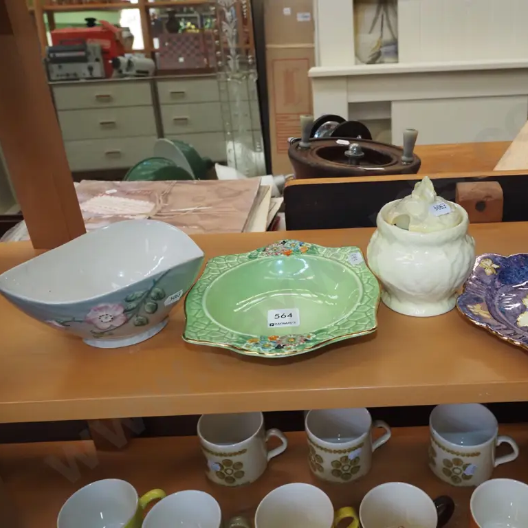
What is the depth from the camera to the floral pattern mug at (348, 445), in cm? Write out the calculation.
Edge pixels: (304, 430), (391, 430)
Physical span across the line of sight ~ 10.7 cm
Apparent span = 391 - 304 = 87 px
Focal length ~ 610 px
Depth = focal length * physical span / apparent span = 610 * 10.7 / 87 = 75.0 cm
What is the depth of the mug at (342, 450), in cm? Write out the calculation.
Edge pixels: (305, 431), (391, 431)
Physical span across the line of sight ~ 10.6 cm
Apparent span = 391 - 305 = 86 px
Depth = focal length * physical span / apparent span = 610 * 10.6 / 86 = 75.2 cm
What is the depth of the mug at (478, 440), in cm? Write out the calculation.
Edge pixels: (428, 448), (518, 448)
Physical span across the line of sight ~ 10.9 cm
Apparent span = 518 - 428 = 90 px
Depth = focal length * physical span / apparent span = 610 * 10.9 / 90 = 73.9 cm
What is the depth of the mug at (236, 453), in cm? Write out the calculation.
Edge pixels: (200, 446), (287, 446)
Physical span across the line of sight ~ 10.8 cm
Apparent span = 287 - 200 = 87 px
Depth = focal length * physical span / apparent span = 610 * 10.8 / 87 = 75.7 cm
